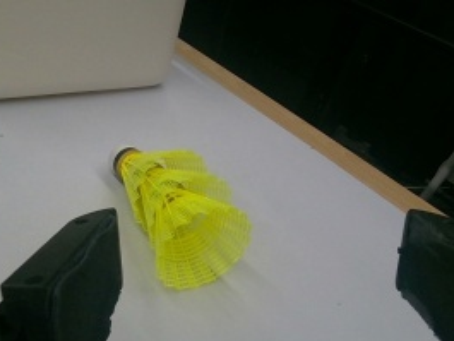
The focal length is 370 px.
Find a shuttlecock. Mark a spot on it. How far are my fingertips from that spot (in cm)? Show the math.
Where the fingertips would meet: at (256, 227), depth ~ 11.2 cm
Shuttlecock: at (182, 220), depth ~ 22.0 cm
Ahead = object depth - fingertip depth = 22.0 - 11.2 = 10.8 cm
Right of the fingertips ~ -3.5 cm
Down from the fingertips ~ 0.2 cm
Total distance = sqrt(ahead**2 + right**2 + down**2) = sqrt(10.8**2 + (-3.5)**2 + 0.2**2) = 11.4 cm
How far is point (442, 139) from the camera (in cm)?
149.5
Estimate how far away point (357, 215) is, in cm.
36.1
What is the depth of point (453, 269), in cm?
7.7
